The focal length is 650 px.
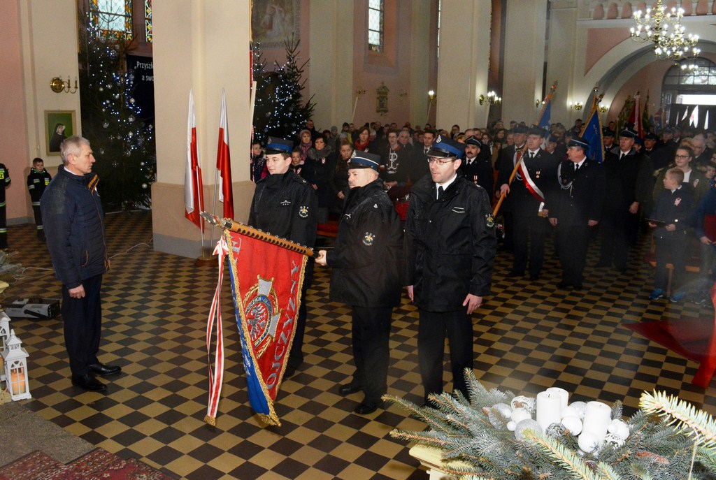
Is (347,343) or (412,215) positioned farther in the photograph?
(347,343)

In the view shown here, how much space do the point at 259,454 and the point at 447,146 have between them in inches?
88.1

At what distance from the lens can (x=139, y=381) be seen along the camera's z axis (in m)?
5.11

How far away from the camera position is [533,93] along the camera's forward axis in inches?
739

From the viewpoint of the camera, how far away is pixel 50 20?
446 inches

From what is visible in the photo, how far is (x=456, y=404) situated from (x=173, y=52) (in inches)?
308

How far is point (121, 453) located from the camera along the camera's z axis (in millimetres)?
4023

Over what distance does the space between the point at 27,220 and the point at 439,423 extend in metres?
11.3

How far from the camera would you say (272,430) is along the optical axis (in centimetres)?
438

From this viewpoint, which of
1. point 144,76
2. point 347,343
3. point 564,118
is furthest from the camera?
point 564,118

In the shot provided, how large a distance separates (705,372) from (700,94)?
28.7 m

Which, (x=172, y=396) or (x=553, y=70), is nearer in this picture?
(x=172, y=396)

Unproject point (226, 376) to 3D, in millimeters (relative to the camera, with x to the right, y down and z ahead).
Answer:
(-1064, 1106, 5281)

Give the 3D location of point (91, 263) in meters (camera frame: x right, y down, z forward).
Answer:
(-1.94, 0.17, 4.76)

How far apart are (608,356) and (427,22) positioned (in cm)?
1909

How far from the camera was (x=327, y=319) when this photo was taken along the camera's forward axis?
675cm

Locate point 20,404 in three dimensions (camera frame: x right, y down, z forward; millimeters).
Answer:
(-2331, 1140, 4520)

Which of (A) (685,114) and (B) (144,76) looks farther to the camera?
(A) (685,114)

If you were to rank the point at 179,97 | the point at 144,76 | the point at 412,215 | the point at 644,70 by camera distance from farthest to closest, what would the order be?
1. the point at 644,70
2. the point at 144,76
3. the point at 179,97
4. the point at 412,215

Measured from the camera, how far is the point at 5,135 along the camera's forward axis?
1120cm

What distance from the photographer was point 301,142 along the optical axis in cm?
1035

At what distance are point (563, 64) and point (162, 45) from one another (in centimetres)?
1813

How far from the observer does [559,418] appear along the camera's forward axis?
205 cm
